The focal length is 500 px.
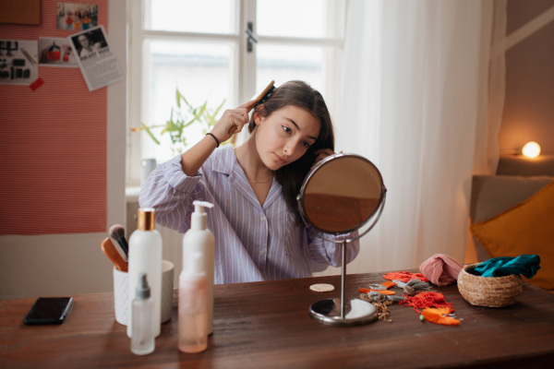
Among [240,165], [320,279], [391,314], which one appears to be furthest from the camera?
[240,165]

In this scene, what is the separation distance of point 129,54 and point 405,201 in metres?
1.56

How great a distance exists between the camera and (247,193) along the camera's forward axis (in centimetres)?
149

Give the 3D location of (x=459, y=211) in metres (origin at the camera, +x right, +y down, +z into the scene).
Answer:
(0.93, 0.14, 2.57)

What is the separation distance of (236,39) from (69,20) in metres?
0.86

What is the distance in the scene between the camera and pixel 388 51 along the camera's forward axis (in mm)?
2395

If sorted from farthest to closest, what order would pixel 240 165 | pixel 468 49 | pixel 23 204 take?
pixel 468 49, pixel 23 204, pixel 240 165

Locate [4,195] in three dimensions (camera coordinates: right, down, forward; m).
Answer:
(-1.13, 0.04, 2.08)

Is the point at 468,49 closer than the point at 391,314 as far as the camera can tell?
No

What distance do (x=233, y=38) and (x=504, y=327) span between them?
2.04m

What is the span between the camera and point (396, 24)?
238 cm

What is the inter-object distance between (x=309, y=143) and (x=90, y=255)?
127cm

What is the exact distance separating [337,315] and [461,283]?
32 centimetres

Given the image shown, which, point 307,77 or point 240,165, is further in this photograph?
point 307,77

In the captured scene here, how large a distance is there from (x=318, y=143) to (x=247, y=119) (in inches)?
9.3

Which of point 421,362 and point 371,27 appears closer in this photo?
point 421,362

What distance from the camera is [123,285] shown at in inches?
37.2

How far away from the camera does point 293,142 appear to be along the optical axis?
4.38 feet

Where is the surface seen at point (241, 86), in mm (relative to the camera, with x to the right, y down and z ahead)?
(-188, -521, 2658)

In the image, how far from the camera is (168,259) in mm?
2344

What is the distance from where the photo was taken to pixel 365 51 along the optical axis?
2.45 meters

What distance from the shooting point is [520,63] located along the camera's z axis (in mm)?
2717

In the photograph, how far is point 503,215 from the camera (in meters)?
2.34
